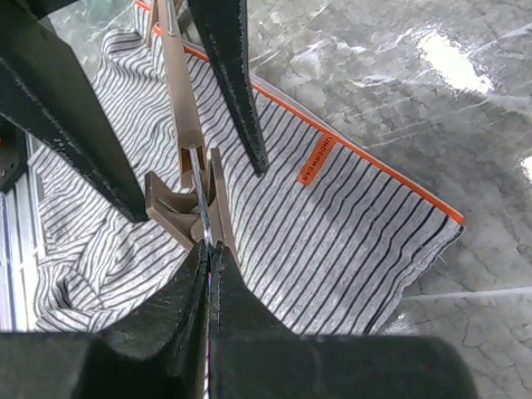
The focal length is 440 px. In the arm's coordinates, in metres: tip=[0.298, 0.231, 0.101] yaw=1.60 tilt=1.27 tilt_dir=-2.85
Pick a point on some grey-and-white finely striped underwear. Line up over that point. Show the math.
Grey-and-white finely striped underwear: at (332, 248)
Where the gripper would land: (337, 280)
Error right in the image ≈ -0.002 m
Error up in the image ≈ 0.016 m
Image right, in the arm's axes = (cos(yaw), sin(yaw)) = (cos(1.60), sin(1.60)) = (-0.029, 1.000)
Image up, in the arm's axes = (-sin(yaw), cos(yaw)) = (-1.000, -0.029)
Move = error right × image right + error up × image up = -0.002 × (-0.029, 1.000) + 0.016 × (-1.000, -0.029) = (-0.016, -0.002) m
New position = tip + move = (0.298, 0.231) + (-0.016, -0.002) = (0.282, 0.229) m
Length of the move = √((-0.016)² + (-0.002)²) = 0.016 m
Lined up before moving (within 0.02 m)? 0.016 < 0.02, so yes
